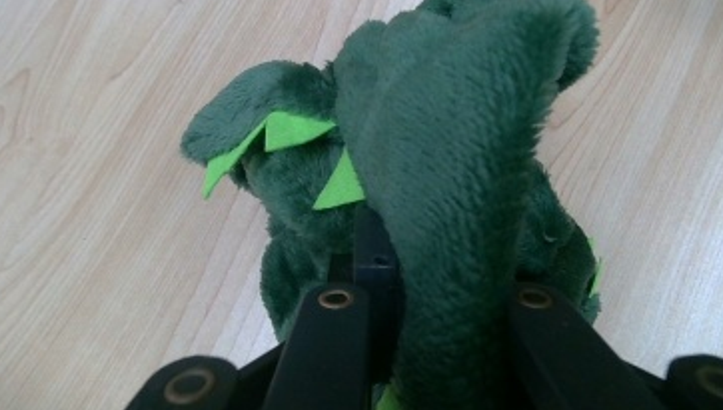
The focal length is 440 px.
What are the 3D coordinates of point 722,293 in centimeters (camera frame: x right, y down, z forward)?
(16.5, 4.0, 19.5)

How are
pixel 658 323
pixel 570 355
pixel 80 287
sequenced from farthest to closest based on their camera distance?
1. pixel 80 287
2. pixel 658 323
3. pixel 570 355

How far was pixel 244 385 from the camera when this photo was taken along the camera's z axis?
6.2 cm

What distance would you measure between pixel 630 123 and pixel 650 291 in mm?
80

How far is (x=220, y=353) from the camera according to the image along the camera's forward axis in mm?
213

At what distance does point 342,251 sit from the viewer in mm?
107

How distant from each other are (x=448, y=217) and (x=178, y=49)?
0.22 metres

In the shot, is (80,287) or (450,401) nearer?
(450,401)

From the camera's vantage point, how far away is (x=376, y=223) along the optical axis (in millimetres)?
92

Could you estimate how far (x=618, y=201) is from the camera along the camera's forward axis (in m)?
0.20

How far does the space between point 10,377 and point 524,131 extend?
275 millimetres

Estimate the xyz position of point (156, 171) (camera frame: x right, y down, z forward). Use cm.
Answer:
(-10.8, -1.8, 22.9)

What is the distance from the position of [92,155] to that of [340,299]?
216mm

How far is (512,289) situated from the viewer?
7.9 cm

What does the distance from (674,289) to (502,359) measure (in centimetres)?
17.3

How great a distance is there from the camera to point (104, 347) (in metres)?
0.22

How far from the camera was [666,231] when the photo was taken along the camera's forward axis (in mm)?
200

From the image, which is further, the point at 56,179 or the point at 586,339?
the point at 56,179

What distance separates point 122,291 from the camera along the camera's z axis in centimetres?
22.2

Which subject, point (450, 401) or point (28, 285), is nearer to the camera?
point (450, 401)

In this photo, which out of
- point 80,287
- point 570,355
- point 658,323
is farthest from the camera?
point 80,287

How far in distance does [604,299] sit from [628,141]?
3.02 inches

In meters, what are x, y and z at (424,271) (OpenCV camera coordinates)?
(0.011, 0.012, 0.077)
